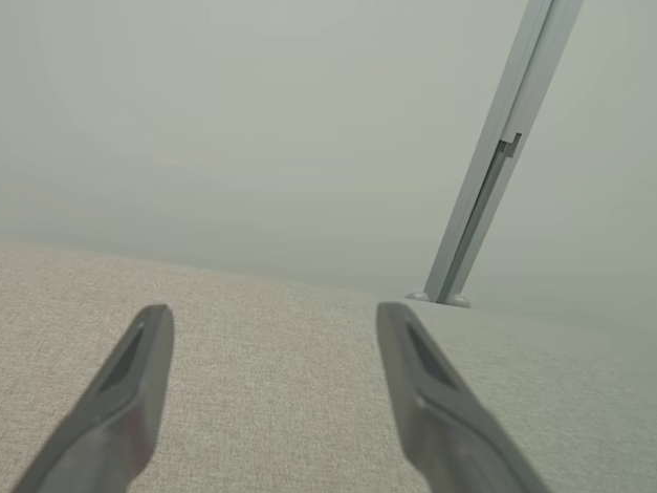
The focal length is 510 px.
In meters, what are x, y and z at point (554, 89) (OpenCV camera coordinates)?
(0.296, -0.205, 0.713)

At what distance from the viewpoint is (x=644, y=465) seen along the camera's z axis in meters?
0.33

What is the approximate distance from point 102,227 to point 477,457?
70.8 centimetres

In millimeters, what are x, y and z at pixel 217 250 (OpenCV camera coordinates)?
(-159, 6, 725)

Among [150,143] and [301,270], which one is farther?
[301,270]

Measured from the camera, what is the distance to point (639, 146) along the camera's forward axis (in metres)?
0.76

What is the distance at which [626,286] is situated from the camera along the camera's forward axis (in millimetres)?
848

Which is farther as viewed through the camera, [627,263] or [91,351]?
[627,263]

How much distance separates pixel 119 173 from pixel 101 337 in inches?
15.53

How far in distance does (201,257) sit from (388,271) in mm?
275

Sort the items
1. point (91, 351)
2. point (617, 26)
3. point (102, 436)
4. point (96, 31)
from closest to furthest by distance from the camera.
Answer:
1. point (102, 436)
2. point (91, 351)
3. point (96, 31)
4. point (617, 26)

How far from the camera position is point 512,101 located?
0.71 meters

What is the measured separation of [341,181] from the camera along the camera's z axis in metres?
0.71

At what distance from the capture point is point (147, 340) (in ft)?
0.29

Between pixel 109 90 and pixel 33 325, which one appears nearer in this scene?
pixel 33 325

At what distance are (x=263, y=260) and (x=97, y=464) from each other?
679mm

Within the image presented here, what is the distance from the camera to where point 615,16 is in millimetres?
685

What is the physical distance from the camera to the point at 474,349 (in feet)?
1.37

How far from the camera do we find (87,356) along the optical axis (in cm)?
30.3

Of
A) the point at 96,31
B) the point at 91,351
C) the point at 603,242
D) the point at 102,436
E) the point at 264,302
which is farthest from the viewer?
the point at 603,242

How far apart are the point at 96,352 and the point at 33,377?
4.1cm

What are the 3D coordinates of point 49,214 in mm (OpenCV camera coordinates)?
(-380, -44, 674)

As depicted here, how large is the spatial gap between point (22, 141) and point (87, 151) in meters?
0.08
